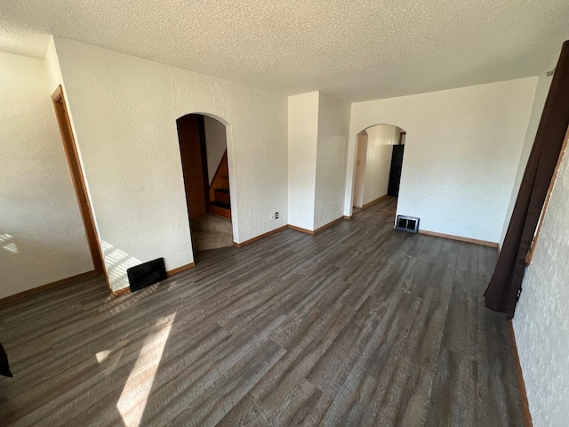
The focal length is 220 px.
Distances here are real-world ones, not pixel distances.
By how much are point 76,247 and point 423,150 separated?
5387 mm

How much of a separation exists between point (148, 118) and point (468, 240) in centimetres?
503

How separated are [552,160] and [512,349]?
4.79ft

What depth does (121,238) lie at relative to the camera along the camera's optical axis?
2395mm

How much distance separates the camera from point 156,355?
173cm

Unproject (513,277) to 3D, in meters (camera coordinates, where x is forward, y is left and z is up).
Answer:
(1.85, -1.90, -0.54)

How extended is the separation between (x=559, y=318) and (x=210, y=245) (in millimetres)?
3666

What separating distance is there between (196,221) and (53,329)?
2391mm

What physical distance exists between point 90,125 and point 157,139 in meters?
0.57

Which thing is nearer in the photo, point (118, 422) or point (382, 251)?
point (118, 422)

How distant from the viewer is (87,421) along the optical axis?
4.26ft

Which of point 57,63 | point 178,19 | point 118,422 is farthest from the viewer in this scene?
point 57,63

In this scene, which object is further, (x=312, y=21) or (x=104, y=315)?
(x=104, y=315)

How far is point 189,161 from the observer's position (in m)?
4.31

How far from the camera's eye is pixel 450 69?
2.65 m

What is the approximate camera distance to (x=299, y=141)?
4055 mm

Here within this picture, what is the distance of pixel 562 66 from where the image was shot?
1.58 meters

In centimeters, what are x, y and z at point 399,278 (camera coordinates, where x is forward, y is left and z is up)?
(273, -141, -80)

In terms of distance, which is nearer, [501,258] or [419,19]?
[419,19]

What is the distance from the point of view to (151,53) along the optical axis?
2178 millimetres

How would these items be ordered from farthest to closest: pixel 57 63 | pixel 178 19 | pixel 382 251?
pixel 382 251 > pixel 57 63 > pixel 178 19

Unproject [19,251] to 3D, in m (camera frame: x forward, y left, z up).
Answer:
(2.37, 2.83, -0.40)

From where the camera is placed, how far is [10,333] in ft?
6.38
